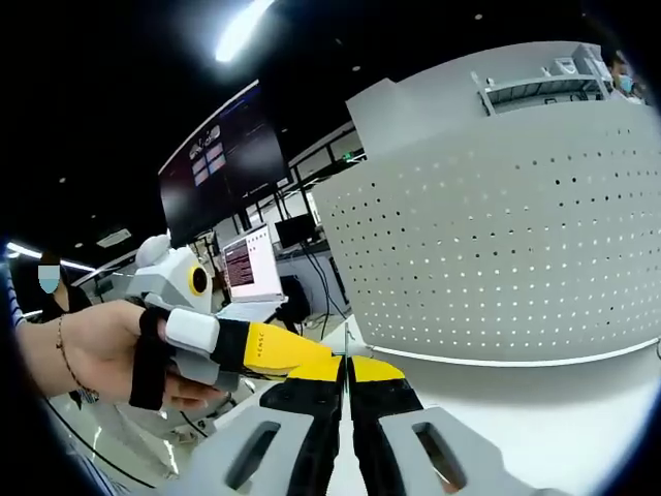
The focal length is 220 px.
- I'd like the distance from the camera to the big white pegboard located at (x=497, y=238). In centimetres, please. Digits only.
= 22.7
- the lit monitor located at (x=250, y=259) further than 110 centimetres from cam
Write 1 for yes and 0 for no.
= 0
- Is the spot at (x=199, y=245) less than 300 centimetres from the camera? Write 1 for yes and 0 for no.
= 0
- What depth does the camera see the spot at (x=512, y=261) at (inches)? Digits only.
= 8.7
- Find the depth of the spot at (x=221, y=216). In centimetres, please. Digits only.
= 59.2
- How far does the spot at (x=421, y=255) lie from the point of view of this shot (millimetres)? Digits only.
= 311
